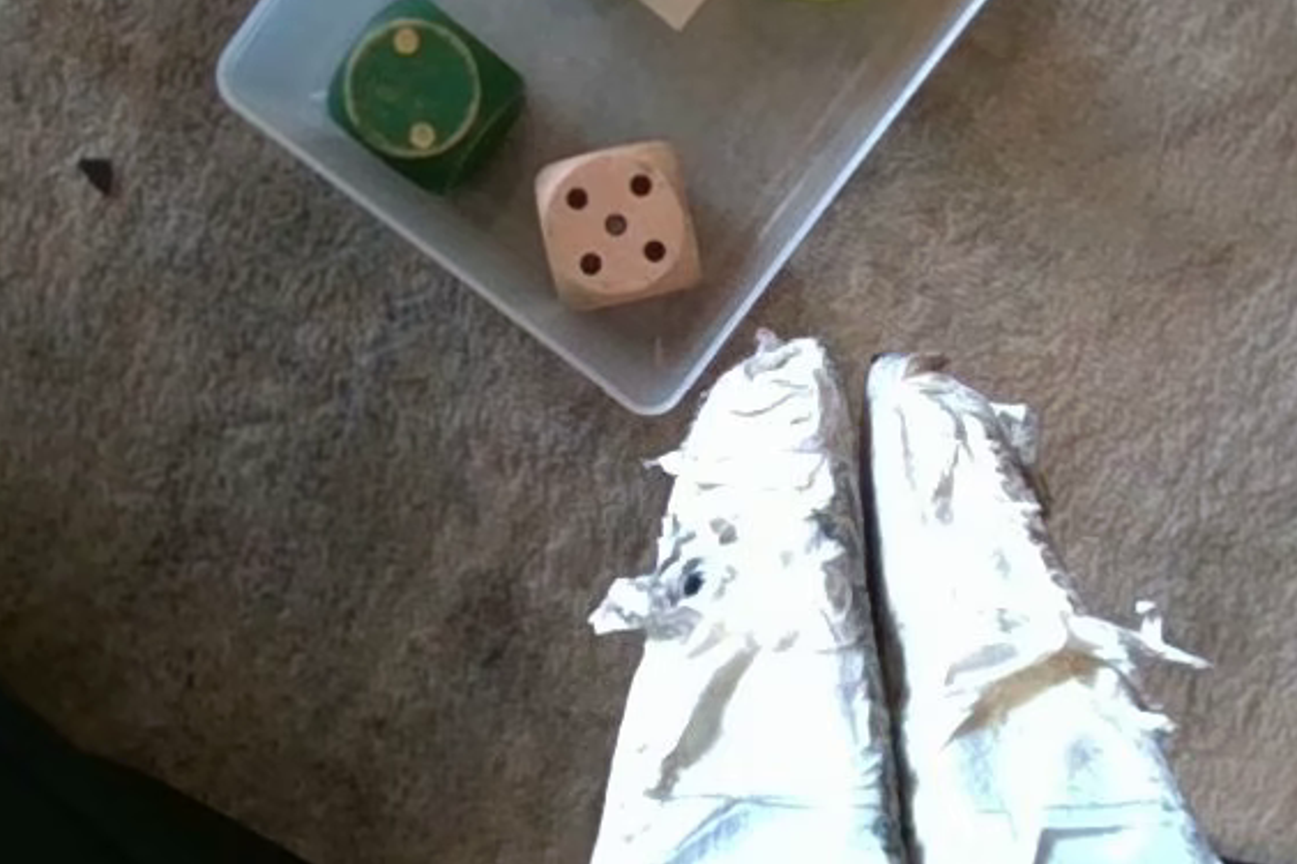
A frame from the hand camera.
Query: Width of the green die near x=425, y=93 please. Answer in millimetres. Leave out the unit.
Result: 56
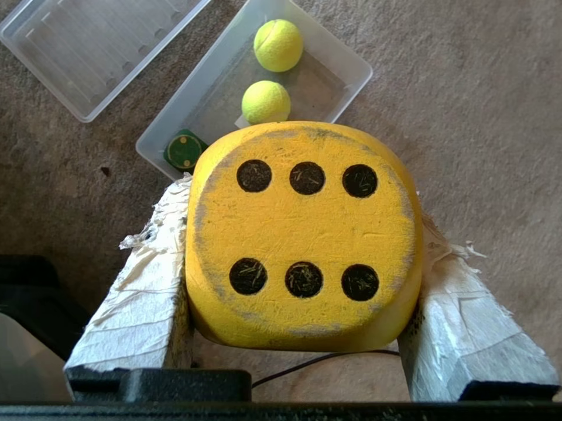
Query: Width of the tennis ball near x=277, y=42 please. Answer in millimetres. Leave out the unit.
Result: 63
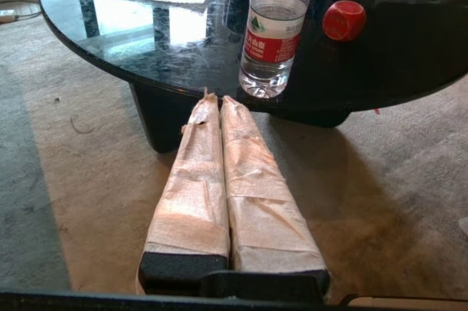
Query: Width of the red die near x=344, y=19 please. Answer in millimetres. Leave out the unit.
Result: 64
